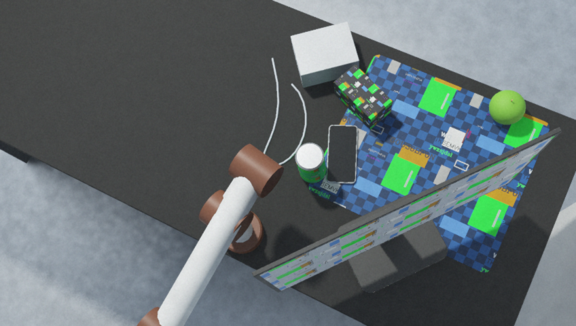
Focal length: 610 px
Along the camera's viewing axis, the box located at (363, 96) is 1.45 m out.
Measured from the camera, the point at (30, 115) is 1.61 m away.
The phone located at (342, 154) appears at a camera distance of 1.48 m.
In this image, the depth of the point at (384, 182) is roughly 1.46 m.
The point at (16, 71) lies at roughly 1.65 m from the camera.
